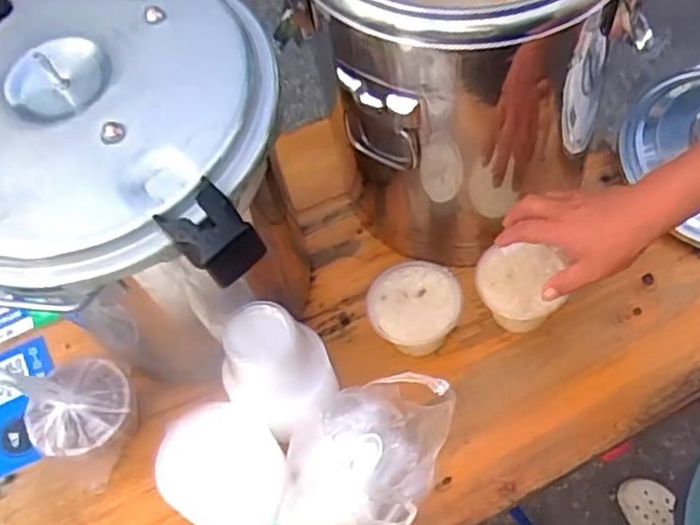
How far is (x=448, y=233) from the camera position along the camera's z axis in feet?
2.835

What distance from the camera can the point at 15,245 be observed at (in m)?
0.567

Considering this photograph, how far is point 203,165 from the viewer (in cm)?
57.8

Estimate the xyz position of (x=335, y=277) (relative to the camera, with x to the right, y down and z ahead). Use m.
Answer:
(-0.015, 0.024, 0.885)

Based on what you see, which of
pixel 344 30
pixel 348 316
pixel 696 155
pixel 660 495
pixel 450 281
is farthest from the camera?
pixel 660 495

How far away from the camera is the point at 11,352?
0.888 m

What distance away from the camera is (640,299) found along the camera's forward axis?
79.0 centimetres

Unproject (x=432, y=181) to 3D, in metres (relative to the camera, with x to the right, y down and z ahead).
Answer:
(0.096, -0.086, 0.756)

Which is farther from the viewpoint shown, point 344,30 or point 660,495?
point 660,495

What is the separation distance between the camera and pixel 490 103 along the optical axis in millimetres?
672

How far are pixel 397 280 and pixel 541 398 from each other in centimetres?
22.0

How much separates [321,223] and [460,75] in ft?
1.184

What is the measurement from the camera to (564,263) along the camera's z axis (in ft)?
2.455

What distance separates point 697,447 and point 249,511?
44.79 inches

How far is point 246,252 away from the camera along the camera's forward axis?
1.741ft

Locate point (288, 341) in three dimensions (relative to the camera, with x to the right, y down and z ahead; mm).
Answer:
(-60, 84, 681)

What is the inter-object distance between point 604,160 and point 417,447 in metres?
0.501

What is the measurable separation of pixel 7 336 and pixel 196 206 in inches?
18.98

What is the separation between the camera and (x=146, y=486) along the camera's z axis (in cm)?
75.9

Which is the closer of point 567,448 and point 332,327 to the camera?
point 567,448

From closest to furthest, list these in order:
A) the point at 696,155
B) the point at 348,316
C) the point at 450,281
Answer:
the point at 696,155 → the point at 450,281 → the point at 348,316

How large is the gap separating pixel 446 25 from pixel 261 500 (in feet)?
1.648

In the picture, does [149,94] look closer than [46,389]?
Yes
